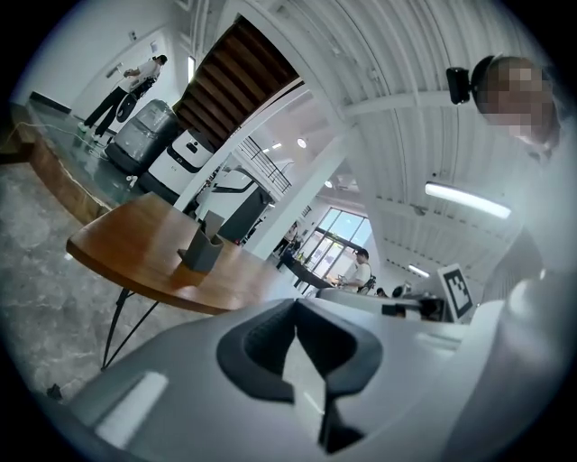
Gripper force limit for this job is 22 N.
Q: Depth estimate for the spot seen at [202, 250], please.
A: Roughly 0.33 m.
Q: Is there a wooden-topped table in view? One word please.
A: Yes
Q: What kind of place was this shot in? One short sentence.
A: It's a bright indoor workspace with a white ribbed ceiling and large windows.
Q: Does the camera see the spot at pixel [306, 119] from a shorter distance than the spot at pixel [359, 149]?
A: Nope.
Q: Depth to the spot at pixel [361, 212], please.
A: Roughly 7.12 m.
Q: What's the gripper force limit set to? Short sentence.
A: The gripper force limit is 22 N.
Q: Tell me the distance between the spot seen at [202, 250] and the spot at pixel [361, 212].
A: Roughly 8.07 m.
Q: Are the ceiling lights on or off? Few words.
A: They're switched on
